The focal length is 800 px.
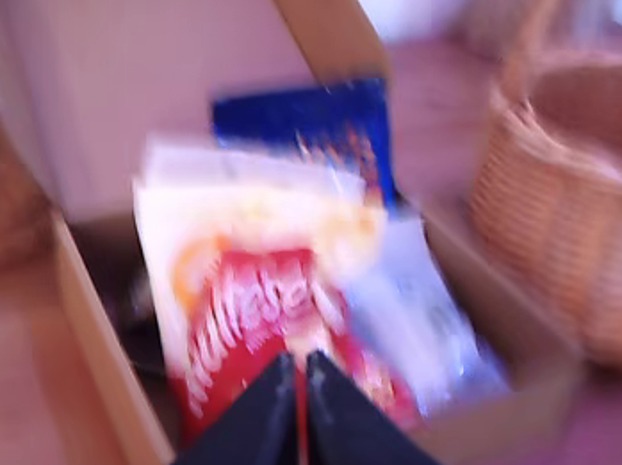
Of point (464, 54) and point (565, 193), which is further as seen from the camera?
point (464, 54)

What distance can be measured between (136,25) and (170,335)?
0.242m

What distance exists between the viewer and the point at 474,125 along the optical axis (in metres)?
0.698

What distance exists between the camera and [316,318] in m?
0.364

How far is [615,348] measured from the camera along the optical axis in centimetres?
44.4

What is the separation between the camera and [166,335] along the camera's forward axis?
0.368 meters

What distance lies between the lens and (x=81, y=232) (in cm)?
43.1

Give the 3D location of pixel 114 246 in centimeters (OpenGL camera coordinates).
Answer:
(-11.0, -0.8, -44.9)

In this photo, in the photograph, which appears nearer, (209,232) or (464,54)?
(209,232)

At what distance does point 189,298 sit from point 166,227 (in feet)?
0.120

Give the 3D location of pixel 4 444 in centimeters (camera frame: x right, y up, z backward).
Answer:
(-14.3, -9.9, -37.4)

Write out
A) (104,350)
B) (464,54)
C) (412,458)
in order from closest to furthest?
(412,458), (104,350), (464,54)

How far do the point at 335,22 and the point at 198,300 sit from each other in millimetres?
240

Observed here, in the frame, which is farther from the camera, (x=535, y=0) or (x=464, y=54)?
(x=464, y=54)

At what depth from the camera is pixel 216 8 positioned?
1.783 ft

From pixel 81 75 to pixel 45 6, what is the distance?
60 millimetres

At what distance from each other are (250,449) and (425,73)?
72.1 cm

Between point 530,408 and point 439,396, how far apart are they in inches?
1.59

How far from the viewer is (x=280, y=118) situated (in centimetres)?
47.3

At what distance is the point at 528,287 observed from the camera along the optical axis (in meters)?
0.460

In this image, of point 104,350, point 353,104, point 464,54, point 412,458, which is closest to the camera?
point 412,458

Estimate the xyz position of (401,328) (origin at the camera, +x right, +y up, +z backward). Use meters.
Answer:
(0.045, -0.048, -0.404)

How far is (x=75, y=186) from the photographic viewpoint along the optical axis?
0.443 meters
